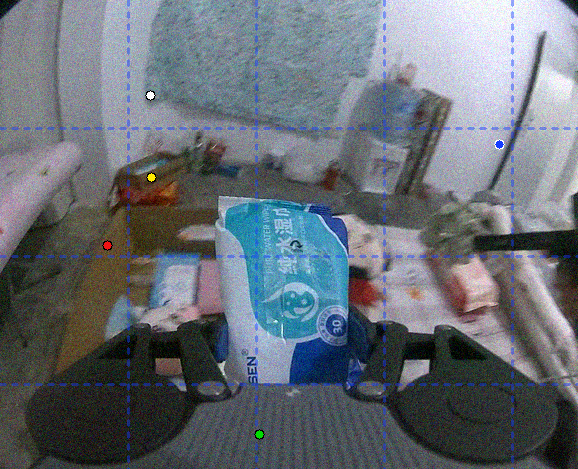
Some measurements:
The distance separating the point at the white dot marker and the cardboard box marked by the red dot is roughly 1536 mm.
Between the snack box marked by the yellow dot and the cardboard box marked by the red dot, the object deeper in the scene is the snack box.
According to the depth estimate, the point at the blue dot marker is 1734 mm from the camera.
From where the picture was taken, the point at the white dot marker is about 1383 mm away.
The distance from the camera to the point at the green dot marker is 43 mm.
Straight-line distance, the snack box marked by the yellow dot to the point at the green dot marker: 1307 mm.
